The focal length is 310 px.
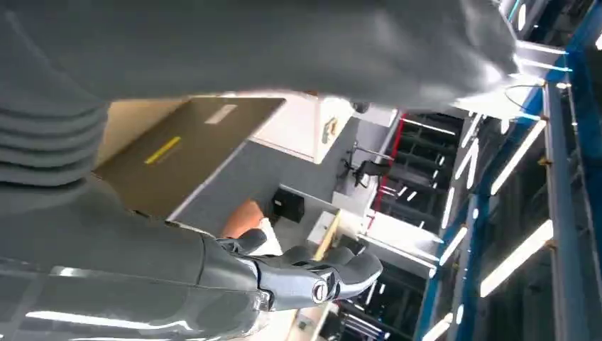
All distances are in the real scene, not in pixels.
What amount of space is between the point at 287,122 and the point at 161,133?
0.328 metres

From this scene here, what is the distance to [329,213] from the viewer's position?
3.166m

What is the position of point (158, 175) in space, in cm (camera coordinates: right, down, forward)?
(-20.8, 0.4, 44.7)

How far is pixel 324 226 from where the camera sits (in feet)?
10.070

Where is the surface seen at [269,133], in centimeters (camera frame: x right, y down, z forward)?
(-8.9, -10.9, 85.6)

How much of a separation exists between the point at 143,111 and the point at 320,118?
0.390m

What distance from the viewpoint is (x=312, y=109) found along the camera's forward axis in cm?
73.9

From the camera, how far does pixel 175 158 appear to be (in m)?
0.474

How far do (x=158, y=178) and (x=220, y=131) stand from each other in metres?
0.124

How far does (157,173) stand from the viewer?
45.3 centimetres

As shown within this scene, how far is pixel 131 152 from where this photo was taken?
1.757ft

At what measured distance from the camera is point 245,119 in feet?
1.694

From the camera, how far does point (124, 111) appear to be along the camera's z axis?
52.8 cm

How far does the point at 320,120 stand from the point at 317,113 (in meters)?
0.025

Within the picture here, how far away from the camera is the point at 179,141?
20.38 inches

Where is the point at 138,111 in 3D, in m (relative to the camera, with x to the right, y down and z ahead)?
(-0.296, -0.112, 0.554)
